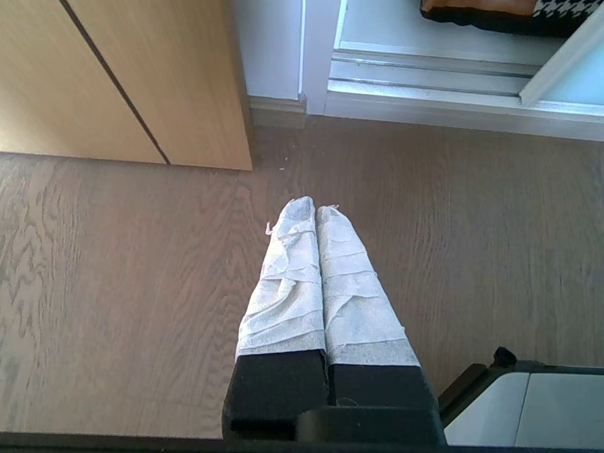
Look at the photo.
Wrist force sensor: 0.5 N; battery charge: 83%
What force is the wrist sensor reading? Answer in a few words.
0.5 N
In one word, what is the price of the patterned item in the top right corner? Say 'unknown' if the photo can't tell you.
Unknown
How far away from the viewer does the wood floor at (58, 283) sit? In millimeters, please. A rough figure will do.
718mm
Give me the depth of the spot at (10, 177). In millimeters, please. A rough figure will do.
764mm
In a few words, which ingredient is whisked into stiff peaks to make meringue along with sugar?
Egg whites
What's farther from the viewpoint: the spot at (106, 399) or the spot at (168, 178)?
the spot at (168, 178)
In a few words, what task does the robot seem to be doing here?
Unclear; gripper closed and empty
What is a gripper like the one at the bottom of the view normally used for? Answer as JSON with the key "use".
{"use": "grasping and holding objects"}
